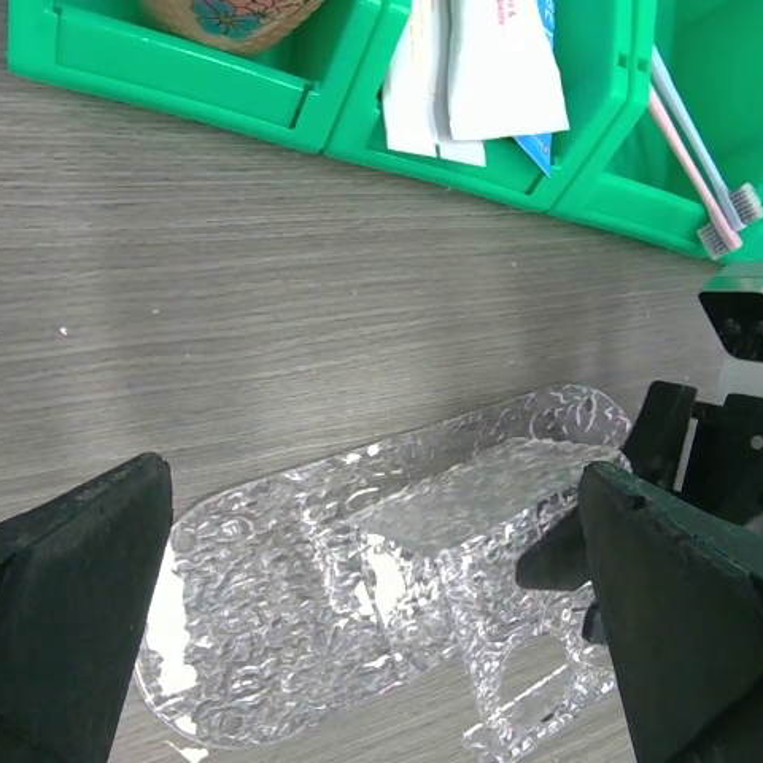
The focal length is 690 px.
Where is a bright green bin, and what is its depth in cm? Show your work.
Pixel: (88, 46)
Opposite edges: (23, 75), (353, 75)
Span in the image = 353 - 23 = 330 px
Physical span: about 12.0 cm
Depth = focal length * physical span / span in the image = 690 * 12.0 / 330 = 25.1 cm
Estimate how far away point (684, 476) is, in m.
0.31
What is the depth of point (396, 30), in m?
0.26
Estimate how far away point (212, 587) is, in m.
0.30
